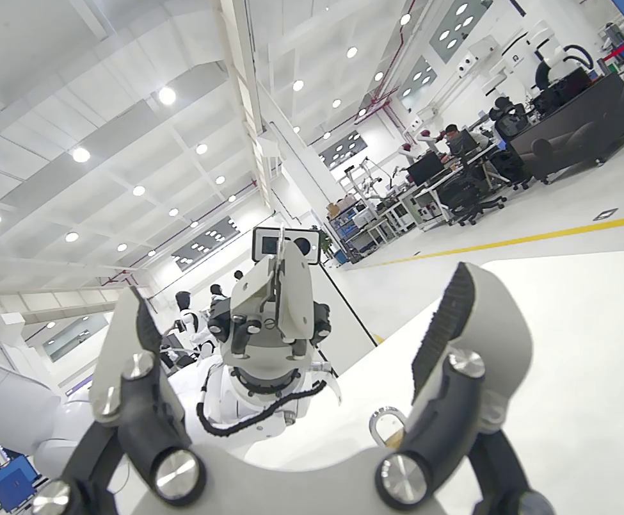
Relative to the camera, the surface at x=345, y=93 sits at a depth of 6.437 m.
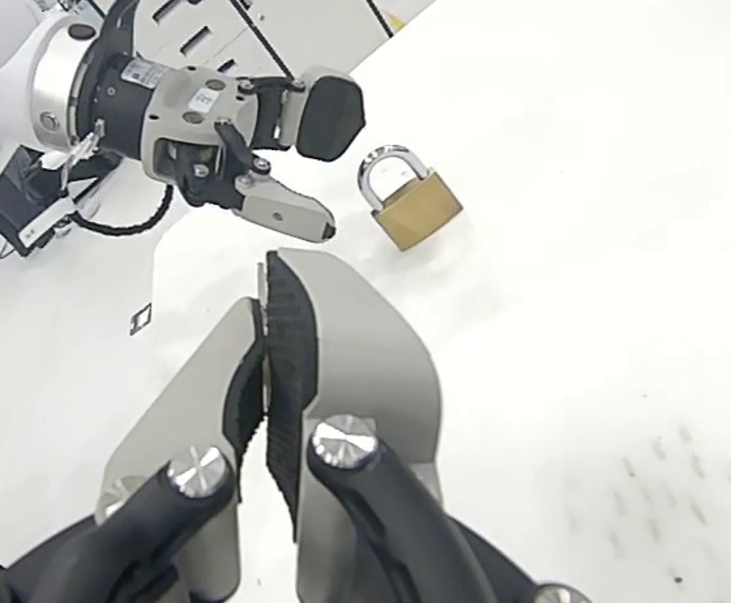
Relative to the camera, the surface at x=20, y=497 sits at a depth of 1.966 m.
